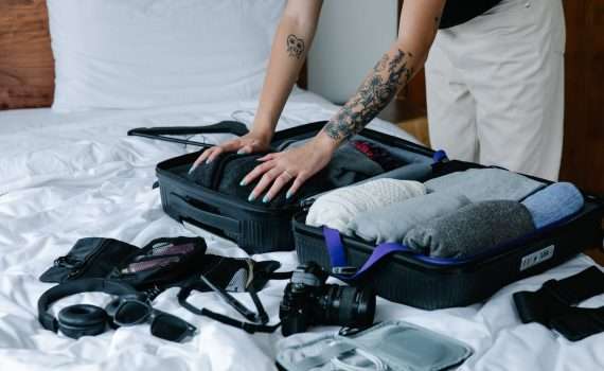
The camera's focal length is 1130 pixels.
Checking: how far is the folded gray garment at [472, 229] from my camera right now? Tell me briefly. Its depth is about 1.71 metres.
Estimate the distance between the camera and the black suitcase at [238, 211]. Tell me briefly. It's about 1.93 metres away.
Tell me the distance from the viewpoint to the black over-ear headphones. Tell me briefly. 1.68 metres.
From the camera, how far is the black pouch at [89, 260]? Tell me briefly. Approximately 1.88 metres.
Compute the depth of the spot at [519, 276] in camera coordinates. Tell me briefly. Maybe 1.77 metres.
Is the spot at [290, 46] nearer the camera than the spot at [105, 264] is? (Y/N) N
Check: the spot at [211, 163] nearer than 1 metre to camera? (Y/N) N
